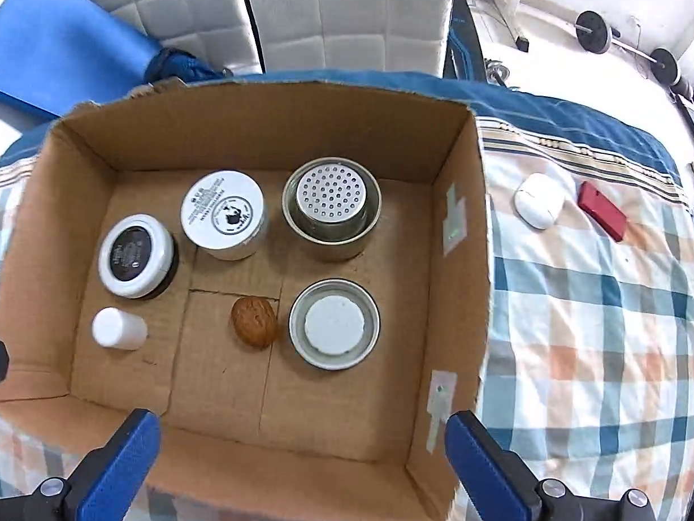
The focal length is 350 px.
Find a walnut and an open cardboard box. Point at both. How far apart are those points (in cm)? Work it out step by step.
Walnut: pixel (254, 321), depth ≈ 25.3 cm
Open cardboard box: pixel (247, 141), depth ≈ 25.4 cm
Difference in the image plane ≈ 14.4 cm
Depth difference = 25.4 - 25.3 = 0.1 cm
Total distance = √(difference in the image plane² + depth difference²) = √(14.4² + 0.1²) = 14.4 cm
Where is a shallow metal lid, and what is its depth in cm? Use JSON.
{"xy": [334, 322], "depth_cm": 24.5}
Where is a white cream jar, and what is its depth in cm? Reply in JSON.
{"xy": [222, 214], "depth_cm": 25.3}
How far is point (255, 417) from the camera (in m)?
0.267
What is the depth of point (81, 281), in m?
0.293
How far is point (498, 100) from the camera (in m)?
0.272
